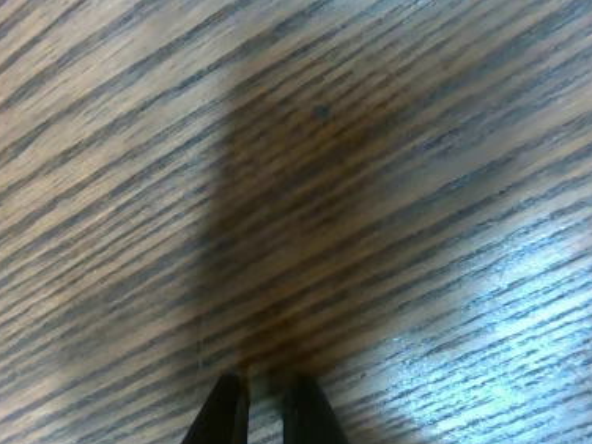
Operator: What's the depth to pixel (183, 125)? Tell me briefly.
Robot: 83 millimetres or so.
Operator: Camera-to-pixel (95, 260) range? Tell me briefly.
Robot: About 92 millimetres from the camera.
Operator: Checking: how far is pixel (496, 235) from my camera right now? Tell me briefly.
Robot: Estimated at 85 millimetres.
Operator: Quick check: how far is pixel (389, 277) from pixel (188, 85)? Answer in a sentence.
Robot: The distance is about 46 millimetres.
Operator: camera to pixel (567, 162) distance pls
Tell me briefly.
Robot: About 80 millimetres.
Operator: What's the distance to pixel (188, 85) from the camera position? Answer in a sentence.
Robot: I'd say 81 millimetres.
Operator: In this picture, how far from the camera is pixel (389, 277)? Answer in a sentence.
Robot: Pixel (389, 277) sits about 88 millimetres away.
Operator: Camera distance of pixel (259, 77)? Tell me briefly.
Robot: About 80 millimetres.
